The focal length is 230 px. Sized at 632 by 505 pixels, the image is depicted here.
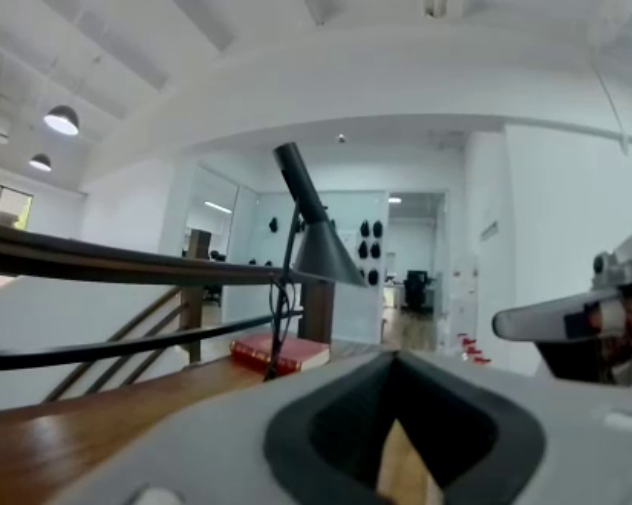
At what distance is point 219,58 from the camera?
2.805 m

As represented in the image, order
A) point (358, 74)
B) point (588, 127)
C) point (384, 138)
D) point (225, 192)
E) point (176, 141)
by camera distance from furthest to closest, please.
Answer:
point (225, 192)
point (384, 138)
point (176, 141)
point (358, 74)
point (588, 127)

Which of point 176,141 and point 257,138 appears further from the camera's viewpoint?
point 176,141

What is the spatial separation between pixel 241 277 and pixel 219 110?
7.996ft

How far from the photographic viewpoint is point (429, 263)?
5.750m

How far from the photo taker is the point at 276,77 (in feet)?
7.027

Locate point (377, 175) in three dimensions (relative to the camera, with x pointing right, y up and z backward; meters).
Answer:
(0.972, 1.290, -3.597)

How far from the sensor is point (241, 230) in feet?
14.479

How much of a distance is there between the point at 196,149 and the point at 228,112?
24.83 inches

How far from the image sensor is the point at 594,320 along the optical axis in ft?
0.280

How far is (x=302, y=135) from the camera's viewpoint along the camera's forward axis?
2068 millimetres

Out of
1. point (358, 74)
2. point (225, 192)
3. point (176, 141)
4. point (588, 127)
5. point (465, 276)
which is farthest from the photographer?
point (225, 192)

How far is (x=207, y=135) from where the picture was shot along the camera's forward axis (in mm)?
2446

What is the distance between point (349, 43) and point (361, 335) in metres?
3.848

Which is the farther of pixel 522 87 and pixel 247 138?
pixel 247 138

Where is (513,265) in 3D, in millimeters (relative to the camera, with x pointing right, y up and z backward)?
(1243, -106, -1128)

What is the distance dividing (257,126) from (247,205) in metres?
2.562

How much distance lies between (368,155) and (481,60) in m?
2.517

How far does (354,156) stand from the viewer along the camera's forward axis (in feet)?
12.468

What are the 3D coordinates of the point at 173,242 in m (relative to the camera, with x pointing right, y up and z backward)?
(-2.056, 0.119, -3.284)

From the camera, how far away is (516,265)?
108.1cm

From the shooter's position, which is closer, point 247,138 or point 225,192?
point 247,138

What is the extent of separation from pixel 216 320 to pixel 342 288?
2.386 meters
